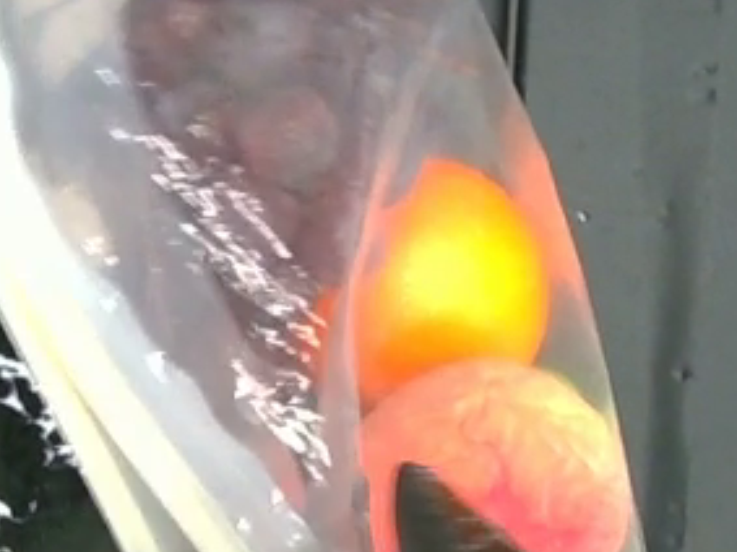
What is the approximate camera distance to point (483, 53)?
0.324 m

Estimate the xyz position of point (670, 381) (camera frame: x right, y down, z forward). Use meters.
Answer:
(0.096, 0.034, 0.330)

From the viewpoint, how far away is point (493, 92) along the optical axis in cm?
32.3

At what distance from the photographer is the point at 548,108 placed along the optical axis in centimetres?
32.8

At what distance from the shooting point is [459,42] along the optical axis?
1.051 ft

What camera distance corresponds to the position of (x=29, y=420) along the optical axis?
1.039 feet

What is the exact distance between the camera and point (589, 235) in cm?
32.8

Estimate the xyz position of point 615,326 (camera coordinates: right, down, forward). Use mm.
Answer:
(78, 17, 329)

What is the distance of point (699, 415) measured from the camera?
0.330 m

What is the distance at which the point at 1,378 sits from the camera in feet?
1.038

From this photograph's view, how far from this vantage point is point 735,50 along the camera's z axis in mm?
330
